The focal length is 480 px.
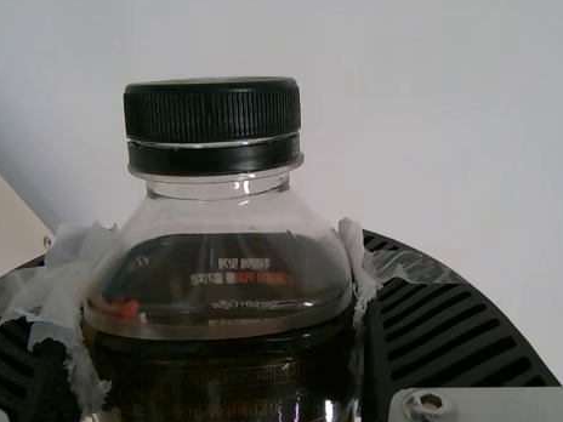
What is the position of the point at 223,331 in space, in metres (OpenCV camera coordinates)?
(-0.010, 0.022, 0.084)

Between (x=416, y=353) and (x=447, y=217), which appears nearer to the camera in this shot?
(x=416, y=353)

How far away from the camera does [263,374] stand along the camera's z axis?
0.282 feet

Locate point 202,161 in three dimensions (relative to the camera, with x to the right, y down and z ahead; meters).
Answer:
(-0.016, -0.010, 0.093)

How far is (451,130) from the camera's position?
1.864 feet

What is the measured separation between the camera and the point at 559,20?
507 mm

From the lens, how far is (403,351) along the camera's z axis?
8.4cm

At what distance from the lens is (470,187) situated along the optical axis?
2.021 ft

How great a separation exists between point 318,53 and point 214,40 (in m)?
0.111

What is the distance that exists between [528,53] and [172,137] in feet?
1.780

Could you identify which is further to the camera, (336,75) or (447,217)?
(447,217)

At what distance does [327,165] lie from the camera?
23.54 inches

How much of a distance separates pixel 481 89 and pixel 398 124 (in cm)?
9.7

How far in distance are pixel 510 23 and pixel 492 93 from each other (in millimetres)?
76

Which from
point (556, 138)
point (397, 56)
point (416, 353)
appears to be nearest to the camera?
point (416, 353)

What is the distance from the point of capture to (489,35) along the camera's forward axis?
0.507m

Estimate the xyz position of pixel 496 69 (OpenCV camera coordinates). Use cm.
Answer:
(23.7, -15.6, 53.0)

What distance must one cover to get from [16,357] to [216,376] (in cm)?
3.5

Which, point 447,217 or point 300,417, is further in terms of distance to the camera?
point 447,217

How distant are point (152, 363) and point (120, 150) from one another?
1.848 feet

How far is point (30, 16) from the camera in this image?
0.468m

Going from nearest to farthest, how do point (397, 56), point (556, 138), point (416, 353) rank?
1. point (416, 353)
2. point (397, 56)
3. point (556, 138)

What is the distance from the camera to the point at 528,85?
543 millimetres
